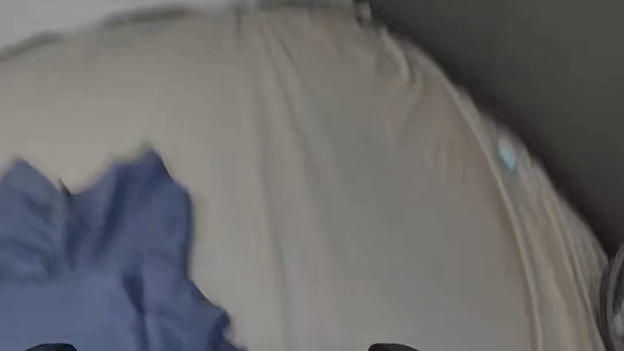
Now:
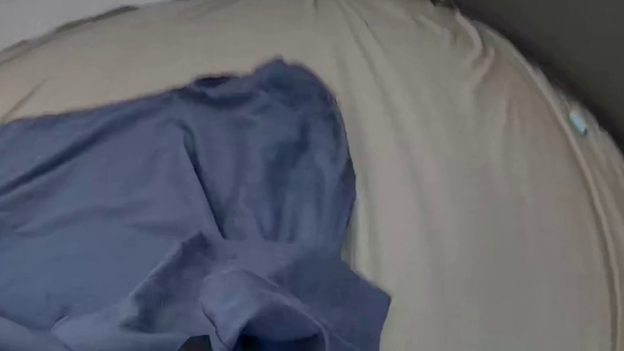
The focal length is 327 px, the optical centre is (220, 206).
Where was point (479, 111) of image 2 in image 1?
[399, 157]
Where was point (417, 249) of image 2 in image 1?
[327, 327]
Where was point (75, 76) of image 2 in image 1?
out of view
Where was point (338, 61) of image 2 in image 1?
[256, 106]
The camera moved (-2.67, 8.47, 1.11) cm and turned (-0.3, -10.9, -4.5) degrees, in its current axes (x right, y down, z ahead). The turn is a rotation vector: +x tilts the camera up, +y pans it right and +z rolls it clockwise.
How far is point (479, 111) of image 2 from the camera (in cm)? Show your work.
Same point in image 1: (399, 157)
Lens distortion: too large to triangulate
Depth by eye ≈ 35.8 cm
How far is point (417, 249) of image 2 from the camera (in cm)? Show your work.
Same point in image 1: (327, 327)
Lens distortion: too large to triangulate
Depth by eye ≈ 25.2 cm
